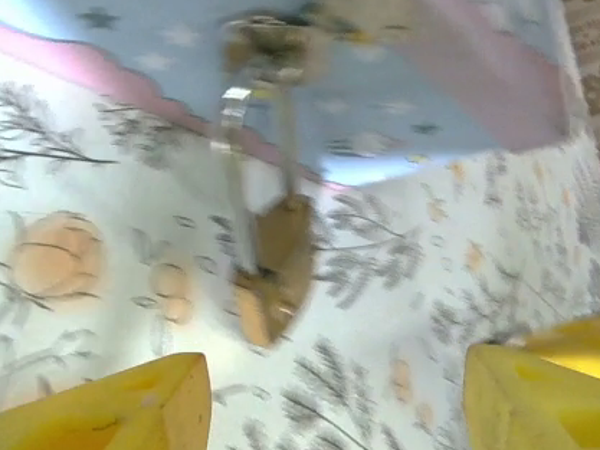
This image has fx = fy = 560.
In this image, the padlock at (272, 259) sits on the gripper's left.
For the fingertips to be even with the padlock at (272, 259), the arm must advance 35 mm.
